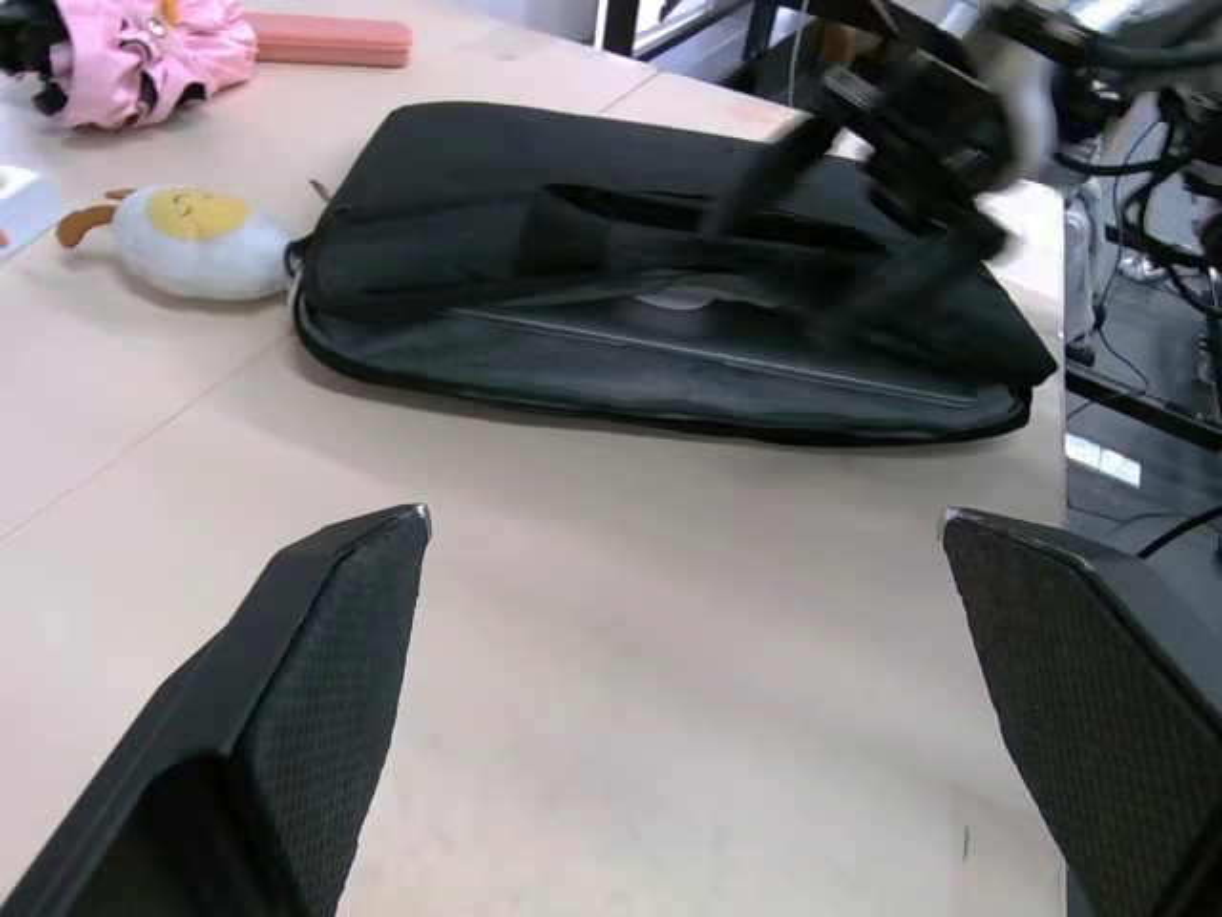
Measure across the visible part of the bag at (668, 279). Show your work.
Physical size: about 36.8 cm
Edges: (317, 229), (1033, 331)
Apparent size = sqrt((1033 - 317)^2 + (331 - 229)^2) = 723 px
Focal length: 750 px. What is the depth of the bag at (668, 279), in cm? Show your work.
Depth = focal length * physical size / apparent size = 750 * 36.8 / 723 = 38.2 cm
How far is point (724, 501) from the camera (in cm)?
32.5
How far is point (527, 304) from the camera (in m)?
0.368
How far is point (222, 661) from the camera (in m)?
0.063
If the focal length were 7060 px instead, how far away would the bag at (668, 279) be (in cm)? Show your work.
Depth = focal length * physical size / apparent size = 7060 * 36.8 / 723 = 359.3 cm
